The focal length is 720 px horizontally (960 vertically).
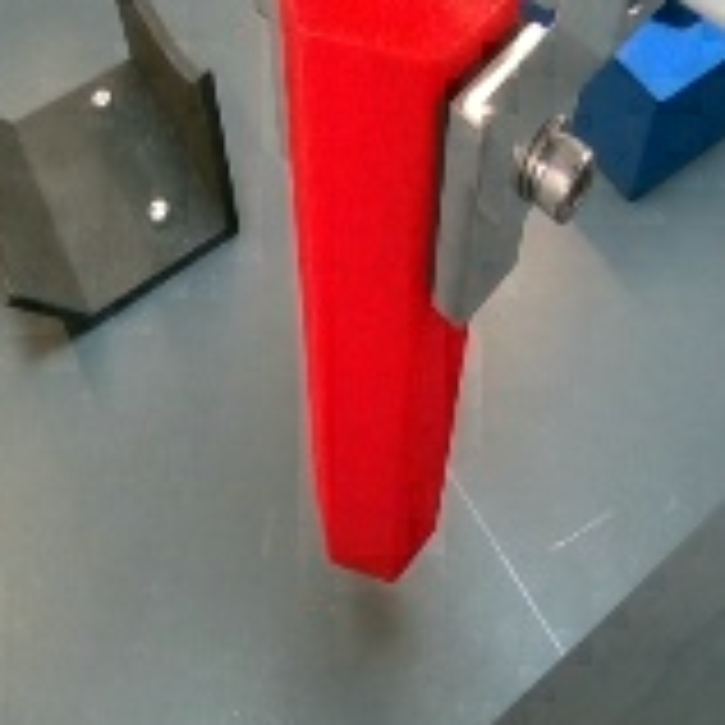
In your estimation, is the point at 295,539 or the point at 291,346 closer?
the point at 295,539

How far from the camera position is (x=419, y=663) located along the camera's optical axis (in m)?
0.264

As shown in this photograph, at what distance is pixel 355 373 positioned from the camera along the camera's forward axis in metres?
0.156

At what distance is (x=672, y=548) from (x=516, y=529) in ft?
0.199

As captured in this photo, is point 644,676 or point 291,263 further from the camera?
point 291,263

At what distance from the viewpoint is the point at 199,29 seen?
0.423 m

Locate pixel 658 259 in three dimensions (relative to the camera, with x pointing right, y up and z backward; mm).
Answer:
(142, 37, -341)

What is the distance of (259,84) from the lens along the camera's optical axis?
1.312ft

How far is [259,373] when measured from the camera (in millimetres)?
319

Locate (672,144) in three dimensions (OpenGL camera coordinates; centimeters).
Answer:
(15.1, 8.0, -34.5)

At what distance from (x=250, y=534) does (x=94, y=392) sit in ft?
0.295

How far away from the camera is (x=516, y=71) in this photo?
104mm

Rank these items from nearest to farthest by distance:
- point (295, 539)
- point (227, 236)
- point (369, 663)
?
point (369, 663), point (295, 539), point (227, 236)

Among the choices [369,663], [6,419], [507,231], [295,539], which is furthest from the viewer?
[6,419]

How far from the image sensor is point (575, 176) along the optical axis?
0.107 m

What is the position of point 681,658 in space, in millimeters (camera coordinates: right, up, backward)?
(102, -71, -229)

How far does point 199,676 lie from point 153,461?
72mm

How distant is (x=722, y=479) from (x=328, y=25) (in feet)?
0.824

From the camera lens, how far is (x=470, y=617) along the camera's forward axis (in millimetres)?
271

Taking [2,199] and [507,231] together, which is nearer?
[507,231]

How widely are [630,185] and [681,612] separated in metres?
0.169

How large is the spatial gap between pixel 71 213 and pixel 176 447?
0.384 feet

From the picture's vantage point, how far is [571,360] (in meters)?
0.318
